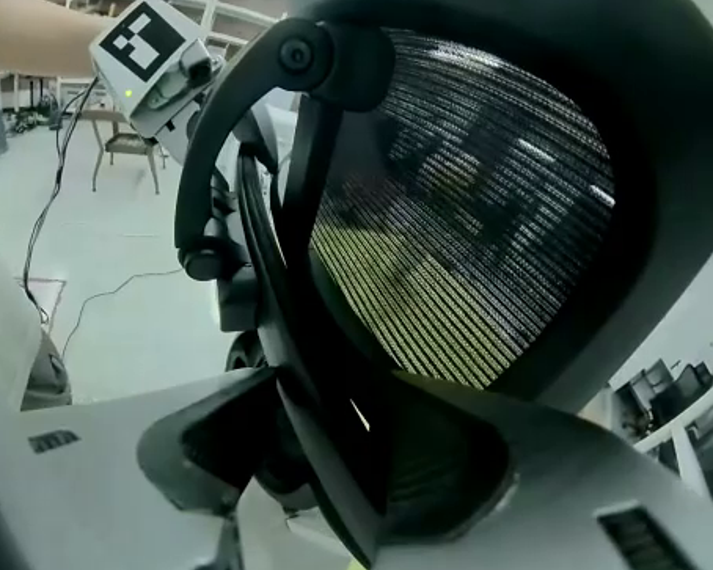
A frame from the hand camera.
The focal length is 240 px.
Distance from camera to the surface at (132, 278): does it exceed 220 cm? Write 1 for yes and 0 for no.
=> 0
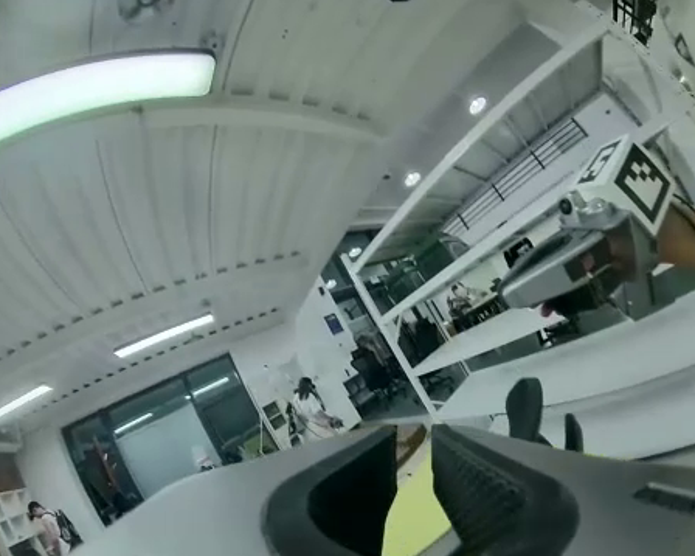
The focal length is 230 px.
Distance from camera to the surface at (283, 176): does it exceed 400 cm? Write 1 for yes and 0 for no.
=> 0
